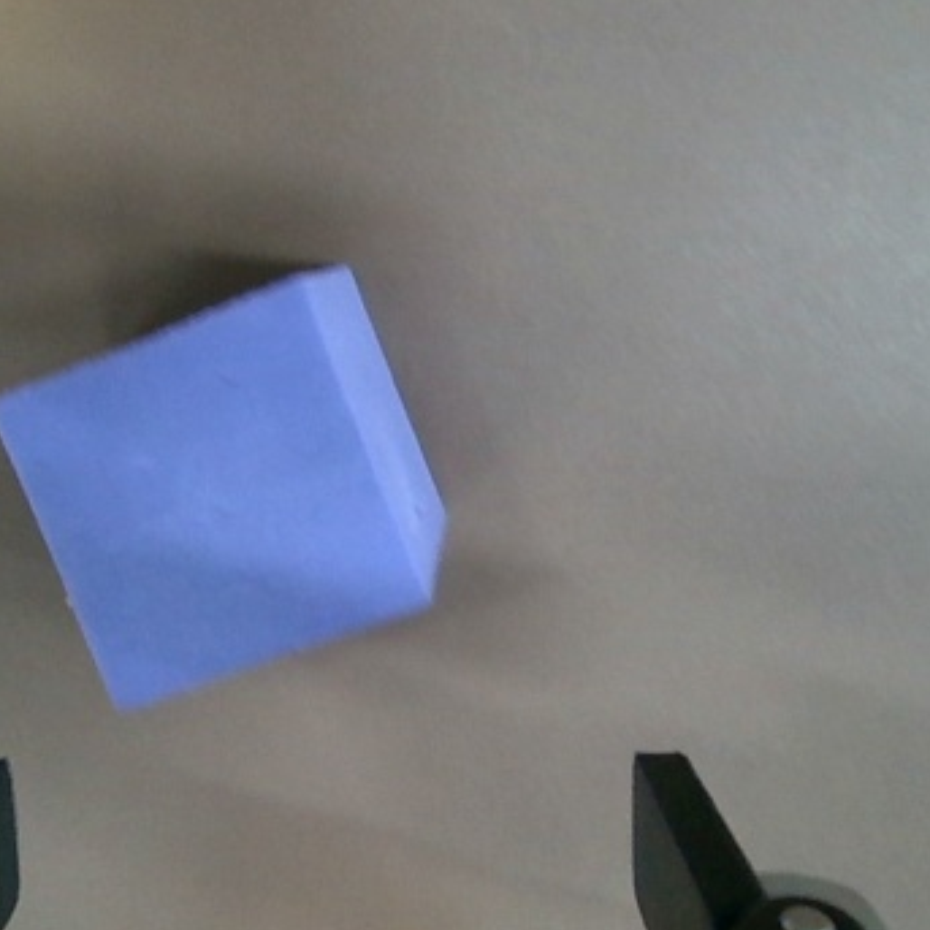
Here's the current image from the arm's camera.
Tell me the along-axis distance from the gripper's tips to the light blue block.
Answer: About 1.0 centimetres
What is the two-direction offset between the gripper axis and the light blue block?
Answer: Left: 1.6 centimetres, up: 4.4 centimetres
